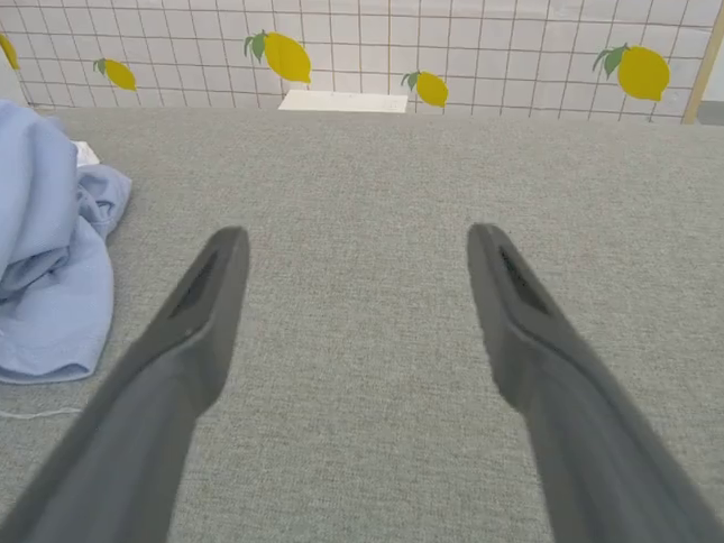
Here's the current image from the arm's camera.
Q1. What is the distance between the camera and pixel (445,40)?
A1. 87.1 centimeters

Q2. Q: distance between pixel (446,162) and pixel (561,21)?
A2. 60.3 centimeters

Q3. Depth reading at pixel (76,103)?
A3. 106.1 centimeters

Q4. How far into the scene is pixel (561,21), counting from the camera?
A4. 82.5 centimeters

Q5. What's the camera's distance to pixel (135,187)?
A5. 35.8 centimeters

